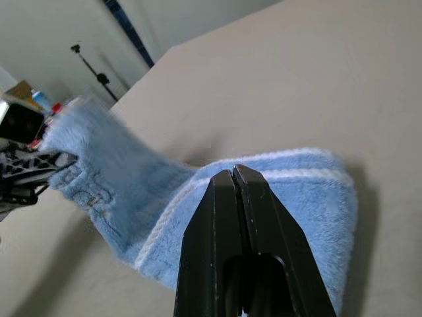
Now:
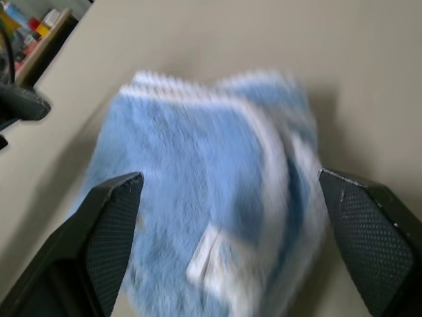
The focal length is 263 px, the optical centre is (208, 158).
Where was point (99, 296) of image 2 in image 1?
on the gripper
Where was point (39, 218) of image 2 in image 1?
[66, 283]
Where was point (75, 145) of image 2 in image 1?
hidden
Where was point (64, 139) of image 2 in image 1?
hidden
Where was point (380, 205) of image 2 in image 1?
on the gripper
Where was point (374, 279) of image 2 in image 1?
on the gripper
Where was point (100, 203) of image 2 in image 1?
on the gripper
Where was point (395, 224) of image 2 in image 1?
on the gripper
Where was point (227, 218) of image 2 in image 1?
hidden
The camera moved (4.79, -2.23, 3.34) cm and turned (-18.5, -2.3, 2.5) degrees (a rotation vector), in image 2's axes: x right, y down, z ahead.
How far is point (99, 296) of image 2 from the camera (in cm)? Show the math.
Match in image 1: it moves with the camera, so can't triangulate
Depth ≈ 6.4 cm
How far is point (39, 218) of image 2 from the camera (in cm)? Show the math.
Match in image 1: (66, 283)
Lens distortion: small
Without the rotation = (66, 283) rotated by (18.5, 2.3, -2.5) degrees = (95, 194)
Shift in x = 95 - 39 = 56 px
Pixels from centre = 95 - 208 = -113 px
Depth = (focal length * move right - pixels from centre * move ahead) / shift = (263 * 4.79 - (-113) * 3.34) / 56 = (1259.77 - (-377.42)) / 56 = 1637.19 / 56 = 29.2 cm
